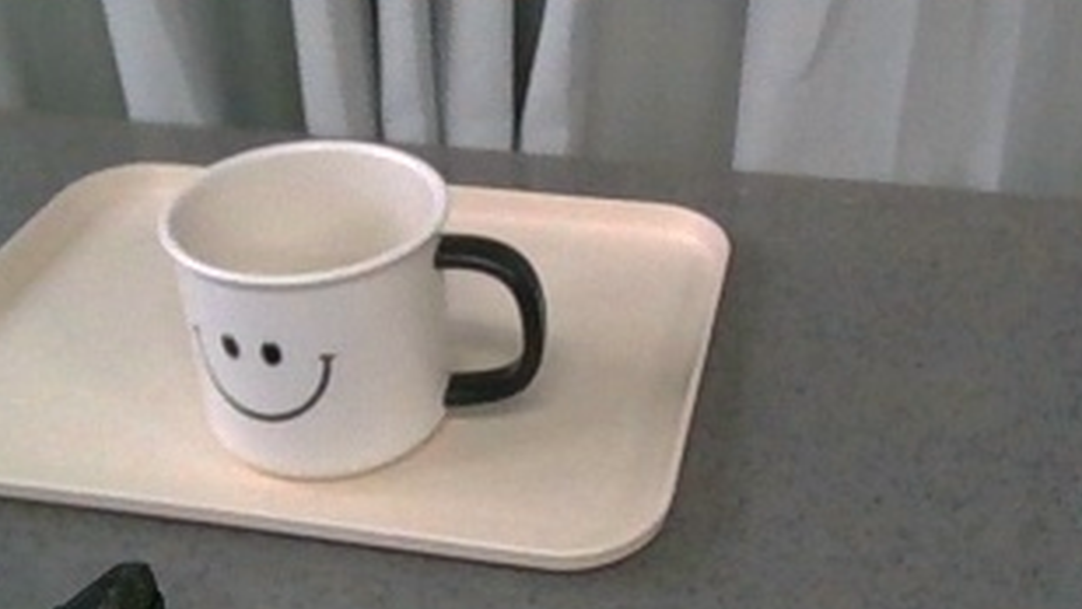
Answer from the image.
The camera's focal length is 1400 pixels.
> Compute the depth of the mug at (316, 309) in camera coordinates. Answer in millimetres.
~432 millimetres
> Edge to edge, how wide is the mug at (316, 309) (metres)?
~0.111 metres
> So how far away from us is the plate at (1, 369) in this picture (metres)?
~0.538 metres
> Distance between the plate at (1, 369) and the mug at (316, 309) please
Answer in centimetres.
~18.2 centimetres
